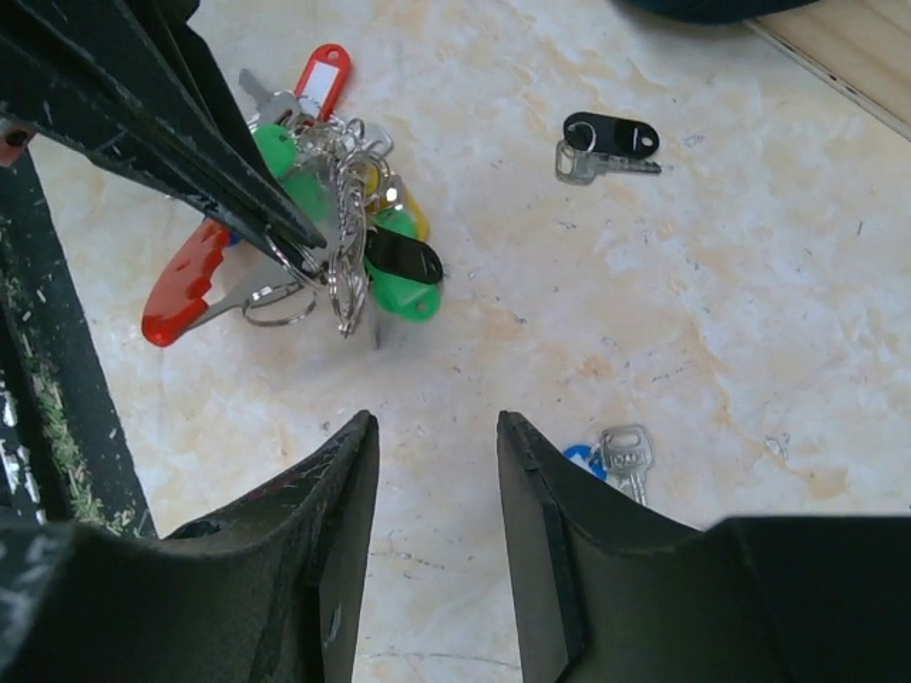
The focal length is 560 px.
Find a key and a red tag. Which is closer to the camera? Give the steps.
Key: pixel (624, 447), depth ≈ 24.8 cm
Red tag: pixel (328, 70), depth ≈ 29.0 cm
Depths: 24.8 < 29.0
Closer: key
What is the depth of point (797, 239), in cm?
27.0
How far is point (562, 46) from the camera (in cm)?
29.5
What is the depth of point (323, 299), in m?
0.265
